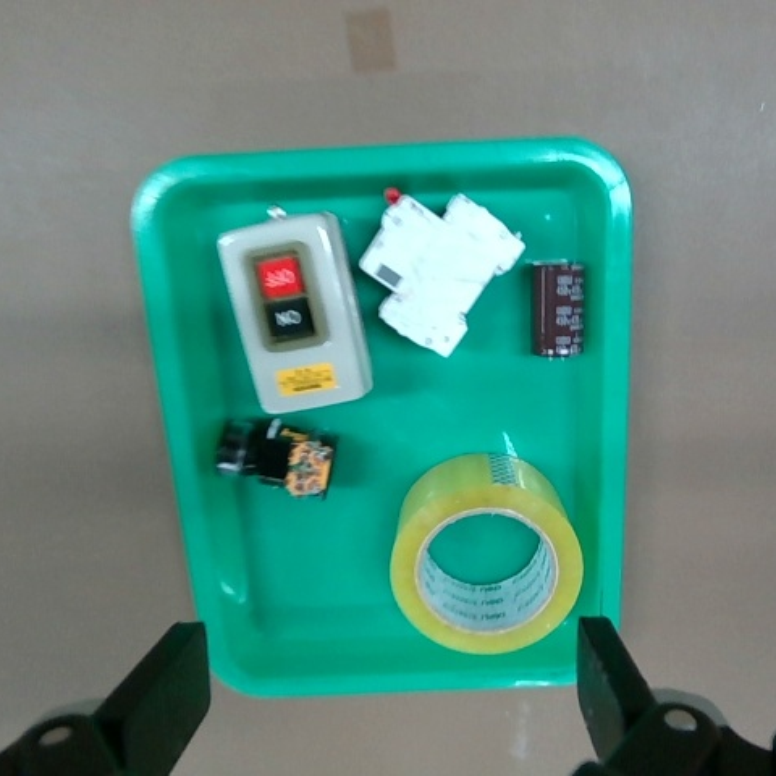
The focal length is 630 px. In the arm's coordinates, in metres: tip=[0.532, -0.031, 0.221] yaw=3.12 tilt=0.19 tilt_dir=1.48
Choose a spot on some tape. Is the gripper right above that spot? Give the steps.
Tape: at (482, 618)
Going straight down, the gripper lands at: (422, 396)
Error right in the image: about 0.034 m
Error up in the image: about -0.131 m
Image right, in the arm's axes = (cos(yaw), sin(yaw)) = (cos(3.12), sin(3.12)) = (-1.000, 0.022)
Image up, in the arm's axes = (-sin(yaw), cos(yaw)) = (-0.022, -1.000)
Move = error right * image right + error up * image up = 0.034 * (-1.000, 0.022) + (-0.131) * (-0.022, -1.000) = (-0.031, 0.132) m
New position = tip + move = (0.532, -0.031) + (-0.031, 0.132) = (0.501, 0.101) m
Distance to move = sqrt((-0.031)^2 + 0.132^2) = 0.136 m
Lined up (within 0.02 m)? 0.136 >= 0.02, so no
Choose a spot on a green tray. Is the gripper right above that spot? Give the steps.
Green tray: at (291, 586)
Going straight down, the gripper lands at: (422, 396)
Error right in the image: about -0.090 m
Error up in the image: about -0.129 m
Image right, in the arm's axes = (cos(yaw), sin(yaw)) = (cos(3.12), sin(3.12)) = (-1.000, 0.022)
Image up, in the arm's axes = (-sin(yaw), cos(yaw)) = (-0.022, -1.000)
Move = error right * image right + error up * image up = -0.090 * (-1.000, 0.022) + (-0.129) * (-0.022, -1.000) = (0.093, 0.127) m
New position = tip + move = (0.532, -0.031) + (0.093, 0.127) = (0.625, 0.096) m
Distance to move = sqrt(0.093^2 + 0.127^2) = 0.157 m
Lined up (within 0.02 m)? 0.157 >= 0.02, so no
